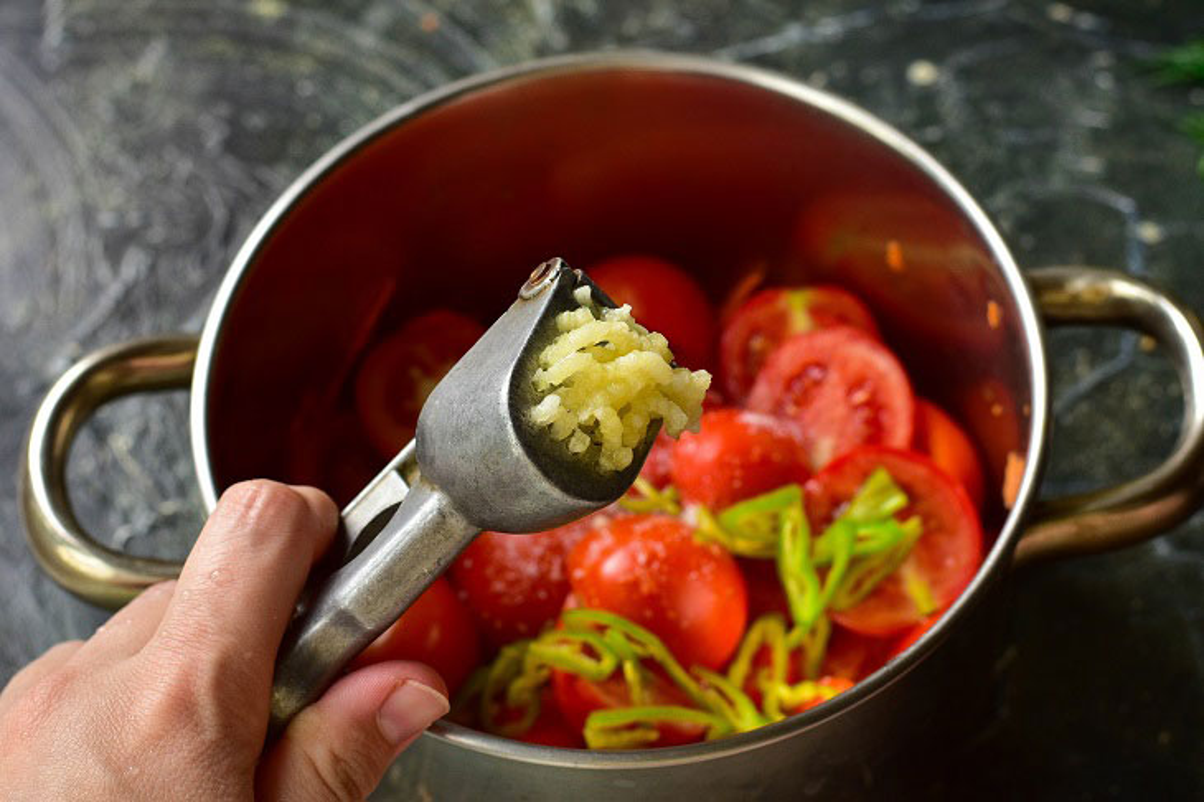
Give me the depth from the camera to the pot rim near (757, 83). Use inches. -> The depth is 20.8 in.
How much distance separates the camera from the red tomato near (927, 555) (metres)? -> Close to 0.497 m.
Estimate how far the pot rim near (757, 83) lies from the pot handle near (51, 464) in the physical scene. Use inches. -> Around 8.6 in.
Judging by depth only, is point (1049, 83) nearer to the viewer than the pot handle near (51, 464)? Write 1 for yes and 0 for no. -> 0
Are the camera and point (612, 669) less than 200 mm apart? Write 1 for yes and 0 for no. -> 0
